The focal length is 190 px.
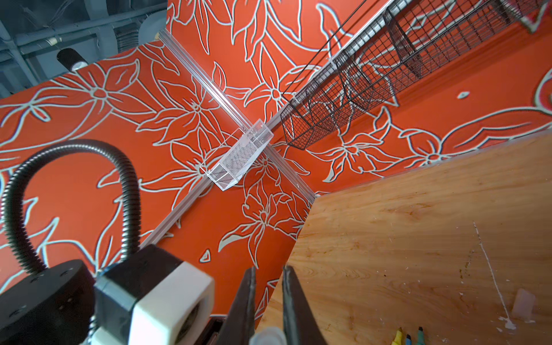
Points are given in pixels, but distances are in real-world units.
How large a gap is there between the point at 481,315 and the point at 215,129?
834 mm

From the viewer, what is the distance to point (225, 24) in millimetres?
642

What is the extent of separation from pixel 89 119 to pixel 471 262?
0.99 metres

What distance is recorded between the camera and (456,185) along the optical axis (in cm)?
45.9

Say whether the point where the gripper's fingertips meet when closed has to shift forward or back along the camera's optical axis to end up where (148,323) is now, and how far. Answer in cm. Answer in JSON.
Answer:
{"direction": "back", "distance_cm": 1.7}

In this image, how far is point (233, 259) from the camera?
695 mm

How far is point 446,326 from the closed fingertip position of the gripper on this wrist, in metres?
0.41

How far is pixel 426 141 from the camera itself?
0.56 meters

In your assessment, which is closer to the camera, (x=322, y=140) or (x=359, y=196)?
(x=359, y=196)

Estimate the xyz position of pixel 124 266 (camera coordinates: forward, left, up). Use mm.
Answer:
(94, 70, -46)

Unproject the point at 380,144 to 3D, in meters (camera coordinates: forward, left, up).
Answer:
(0.632, -0.364, 0.070)

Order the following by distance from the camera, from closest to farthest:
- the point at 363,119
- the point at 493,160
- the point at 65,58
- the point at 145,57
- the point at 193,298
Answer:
the point at 193,298 → the point at 493,160 → the point at 363,119 → the point at 145,57 → the point at 65,58

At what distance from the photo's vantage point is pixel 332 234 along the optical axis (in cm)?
66.1

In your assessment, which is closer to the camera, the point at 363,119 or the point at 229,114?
the point at 363,119

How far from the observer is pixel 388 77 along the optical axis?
49.7cm

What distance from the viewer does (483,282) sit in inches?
12.35

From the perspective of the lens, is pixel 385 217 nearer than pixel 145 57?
Yes

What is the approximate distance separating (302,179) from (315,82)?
0.47 meters

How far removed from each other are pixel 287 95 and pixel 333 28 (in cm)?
23.5

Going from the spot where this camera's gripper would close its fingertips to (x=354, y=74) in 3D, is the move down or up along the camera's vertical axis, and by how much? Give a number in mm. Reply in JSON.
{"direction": "up", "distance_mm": 289}

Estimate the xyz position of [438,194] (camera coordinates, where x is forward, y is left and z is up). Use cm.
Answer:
(47.7, -41.8, -6.4)

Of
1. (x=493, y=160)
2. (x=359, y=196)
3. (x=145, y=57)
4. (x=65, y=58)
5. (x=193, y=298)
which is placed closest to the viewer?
(x=193, y=298)

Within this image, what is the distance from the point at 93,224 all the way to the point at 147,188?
0.497 feet

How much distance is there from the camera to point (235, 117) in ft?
2.83

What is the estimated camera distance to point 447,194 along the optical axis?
459 mm

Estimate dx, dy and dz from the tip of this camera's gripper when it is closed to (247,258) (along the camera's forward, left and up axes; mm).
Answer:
(629, 83, -272)

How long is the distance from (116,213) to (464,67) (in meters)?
0.95
